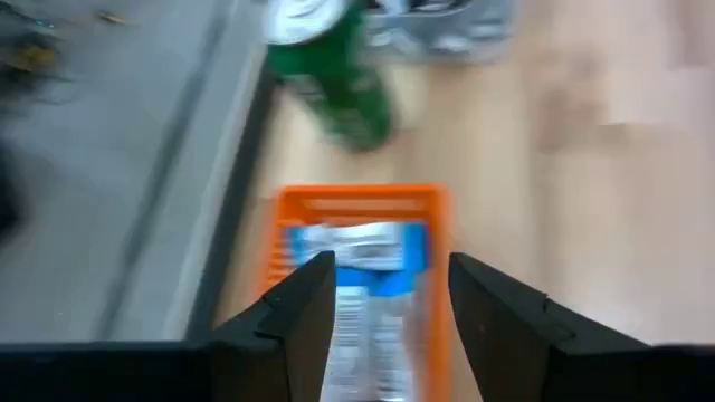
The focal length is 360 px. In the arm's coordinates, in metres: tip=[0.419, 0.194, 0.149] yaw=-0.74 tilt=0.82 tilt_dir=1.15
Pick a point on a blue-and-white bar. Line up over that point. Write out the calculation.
Blue-and-white bar: pixel (360, 274)
Going straight down, the gripper lands at: (440, 311)
Offset right in the picture ≈ -0.050 m
Offset up in the picture ≈ 0.026 m
Picture right, in the arm's axes = (cos(yaw), sin(yaw)) = (cos(-0.74), sin(-0.74)) = (0.738, -0.674)
Picture up, in the arm's axes = (-sin(yaw), cos(yaw)) = (0.674, 0.738)
Move = offset right * picture right + offset up * picture up = -0.050 * (0.738, -0.674) + 0.026 * (0.674, 0.738) = (-0.019, 0.053) m
Target = tip + move = (0.419, 0.194) + (-0.019, 0.053) = (0.400, 0.247) m
Distance to move = sqrt((-0.019)^2 + 0.053^2) = 0.056 m
Lined up to begin with (within 0.02 m)? 0.056 >= 0.02, so no
